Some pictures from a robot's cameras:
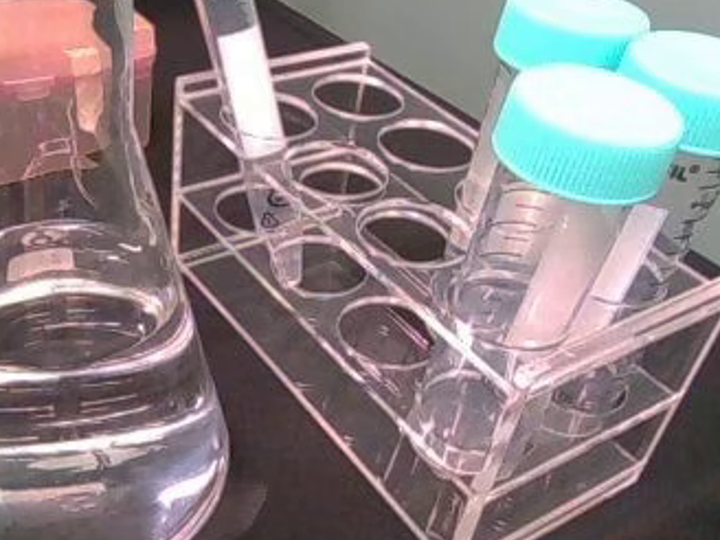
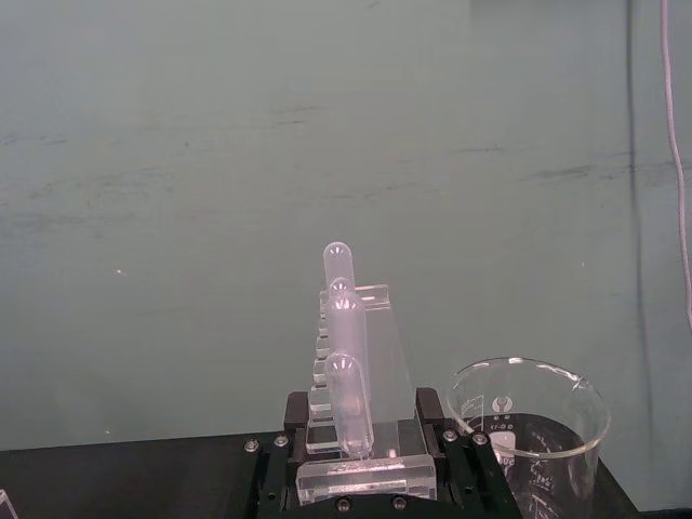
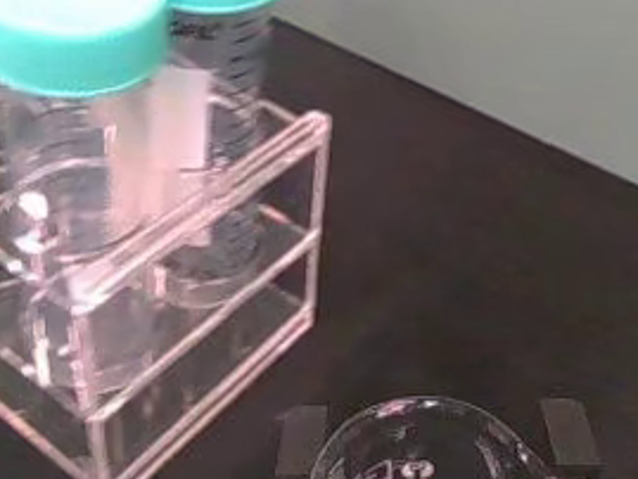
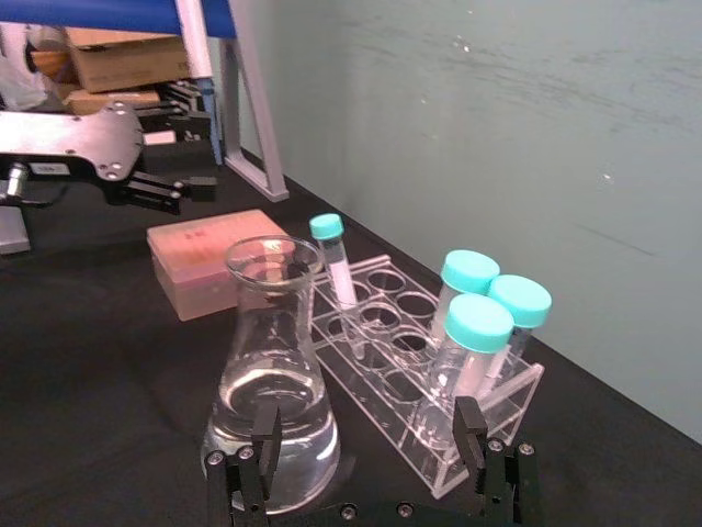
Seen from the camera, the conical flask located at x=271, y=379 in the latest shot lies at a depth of 21.9 cm.
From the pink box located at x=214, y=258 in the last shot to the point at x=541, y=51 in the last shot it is 61.5 cm.
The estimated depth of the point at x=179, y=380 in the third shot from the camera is 24.7 cm.
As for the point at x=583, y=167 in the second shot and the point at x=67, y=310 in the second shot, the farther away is the point at x=67, y=310 in the second shot.
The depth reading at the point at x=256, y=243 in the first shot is 30.5 cm.
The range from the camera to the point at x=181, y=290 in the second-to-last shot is 22.3 cm.
